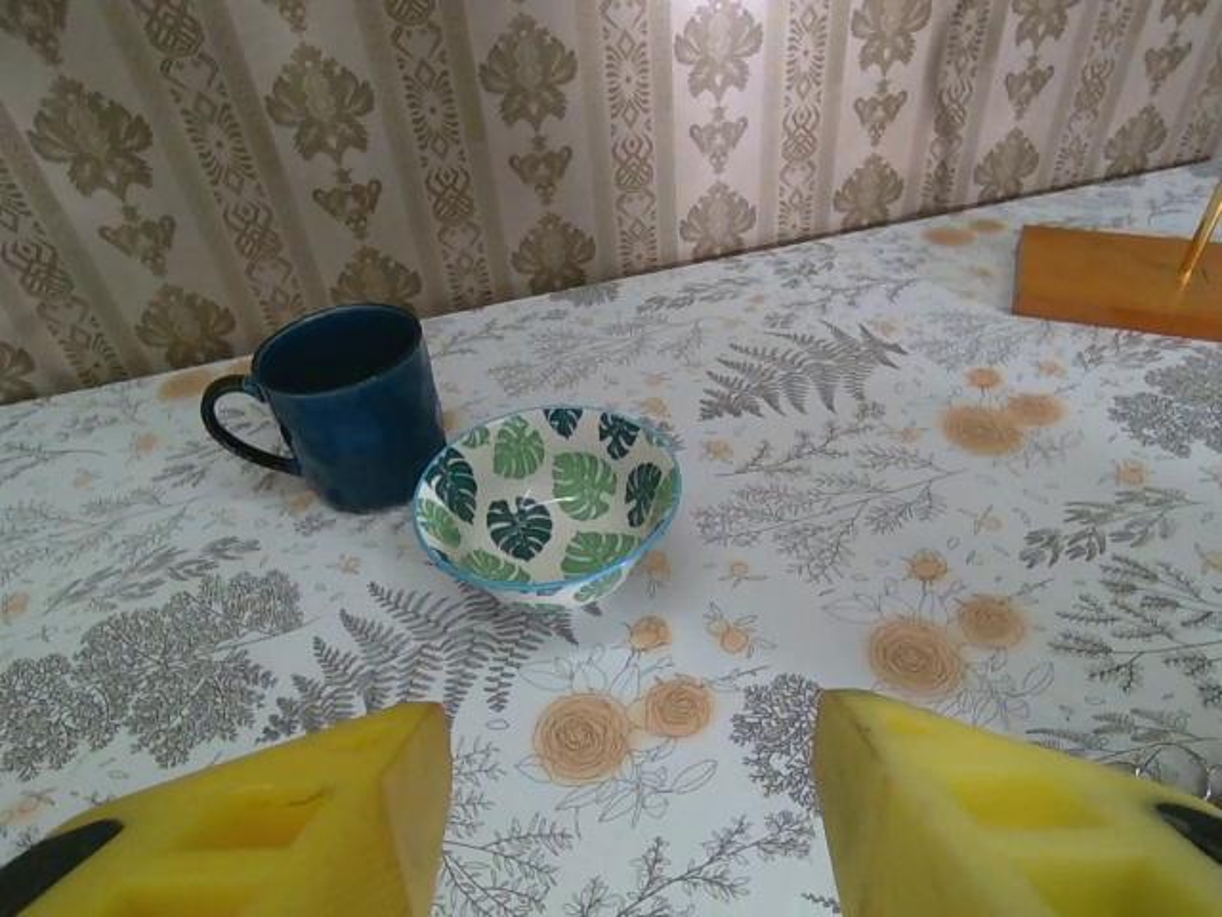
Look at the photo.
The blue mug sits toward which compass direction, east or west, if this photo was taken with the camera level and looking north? West
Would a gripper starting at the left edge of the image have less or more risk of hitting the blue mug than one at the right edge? More
